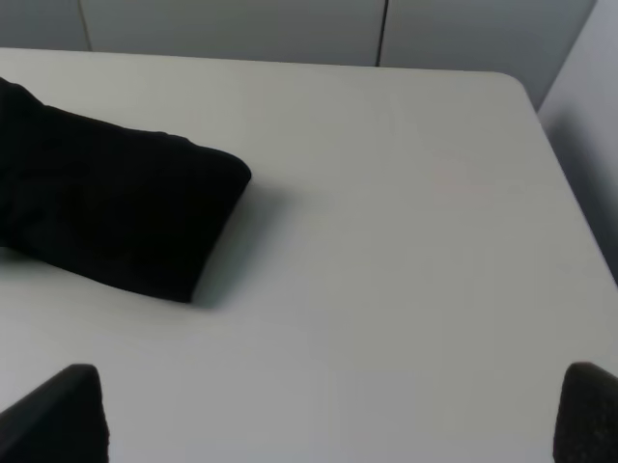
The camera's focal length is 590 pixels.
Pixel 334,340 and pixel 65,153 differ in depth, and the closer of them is pixel 334,340.
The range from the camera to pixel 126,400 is forty centimetres.
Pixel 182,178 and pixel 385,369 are twenty-four centimetres apart.
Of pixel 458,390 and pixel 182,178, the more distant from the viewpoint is pixel 182,178.
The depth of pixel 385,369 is forty-three centimetres.
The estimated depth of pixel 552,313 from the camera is forty-eight centimetres.
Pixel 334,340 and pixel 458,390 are ten centimetres apart.
